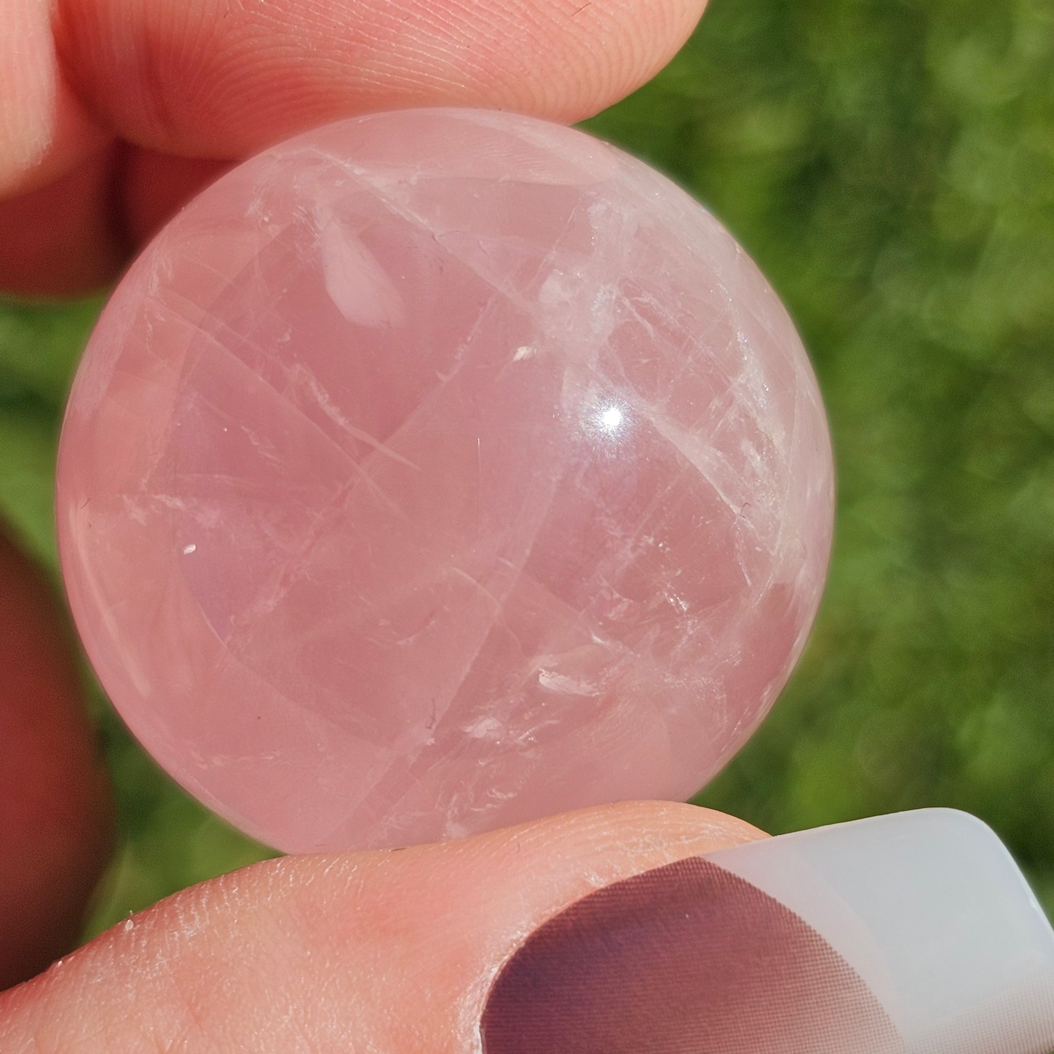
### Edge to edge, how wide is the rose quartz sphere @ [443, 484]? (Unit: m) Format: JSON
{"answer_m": 0.030}

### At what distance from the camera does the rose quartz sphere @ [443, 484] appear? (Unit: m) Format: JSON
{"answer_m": 0.063}

